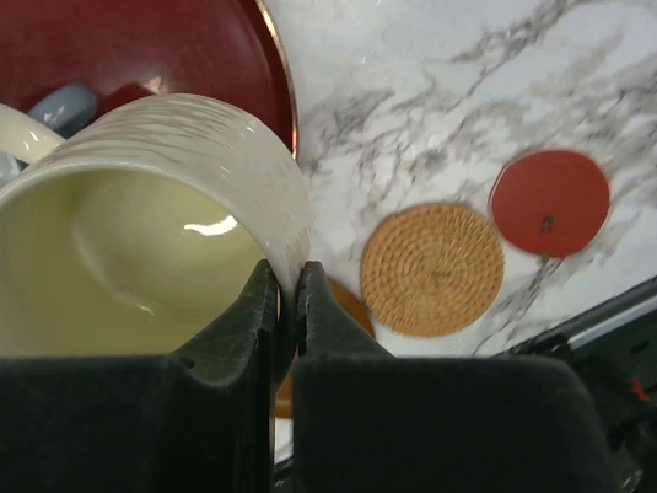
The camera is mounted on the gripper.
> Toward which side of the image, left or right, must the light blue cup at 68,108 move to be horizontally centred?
right
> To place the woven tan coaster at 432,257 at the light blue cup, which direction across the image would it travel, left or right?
left
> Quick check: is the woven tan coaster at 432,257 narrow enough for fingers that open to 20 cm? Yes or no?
Yes.
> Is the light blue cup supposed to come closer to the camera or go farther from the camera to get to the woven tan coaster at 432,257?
farther
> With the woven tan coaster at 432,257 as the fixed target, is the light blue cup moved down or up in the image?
down
